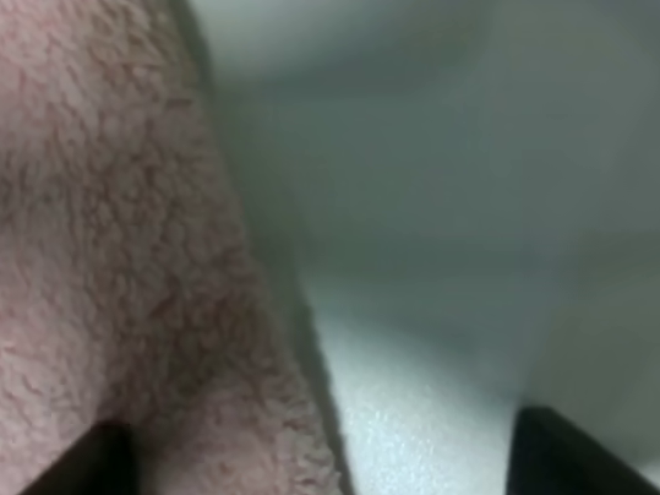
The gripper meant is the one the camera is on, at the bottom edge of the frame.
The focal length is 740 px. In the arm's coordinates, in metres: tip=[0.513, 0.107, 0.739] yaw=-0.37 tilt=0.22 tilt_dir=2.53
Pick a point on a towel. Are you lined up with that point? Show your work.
Towel: pixel (78, 289)
Going straight down, the gripper lands at: (315, 467)
Error right in the image ≈ -0.038 m
Error up in the image ≈ 0.030 m
Image right, in the arm's axes = (cos(yaw), sin(yaw)) = (cos(-0.37), sin(-0.37)) = (0.932, -0.362)
Image up, in the arm's axes = (-sin(yaw), cos(yaw)) = (0.362, 0.932)
Move = error right × image right + error up × image up = -0.038 × (0.932, -0.362) + 0.030 × (0.362, 0.932) = (-0.025, 0.042) m
New position = tip + move = (0.513, 0.107) + (-0.025, 0.042) = (0.488, 0.149) m
Length of the move = √((-0.025)² + 0.042²) = 0.049 m
Lined up (within 0.02 m)? 0.049 ≥ 0.02, so no
